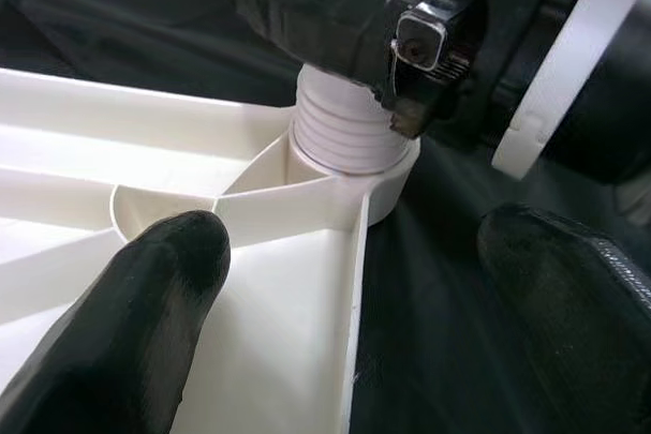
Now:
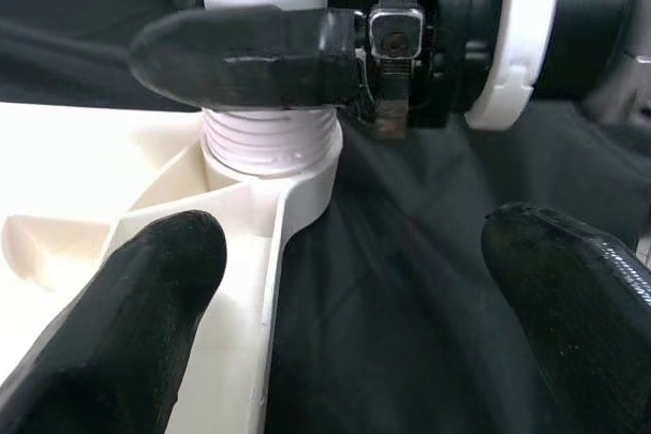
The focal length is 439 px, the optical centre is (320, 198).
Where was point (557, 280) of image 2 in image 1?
on the gripper
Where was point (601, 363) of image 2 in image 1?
on the gripper
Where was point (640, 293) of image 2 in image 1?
on the gripper
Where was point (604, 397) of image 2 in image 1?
on the gripper
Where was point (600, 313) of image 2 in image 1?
on the gripper
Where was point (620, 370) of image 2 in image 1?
on the gripper
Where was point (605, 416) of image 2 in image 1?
on the gripper
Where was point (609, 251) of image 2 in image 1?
on the gripper
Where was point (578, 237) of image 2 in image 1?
on the gripper
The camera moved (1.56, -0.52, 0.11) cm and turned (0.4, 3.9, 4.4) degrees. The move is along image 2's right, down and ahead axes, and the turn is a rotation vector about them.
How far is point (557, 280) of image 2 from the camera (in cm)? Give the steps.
In image 1: it moves with the camera, so can't triangulate
Depth by eye ~ 7.4 cm
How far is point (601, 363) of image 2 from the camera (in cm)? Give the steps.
In image 1: it moves with the camera, so can't triangulate
Depth by eye ~ 6.2 cm
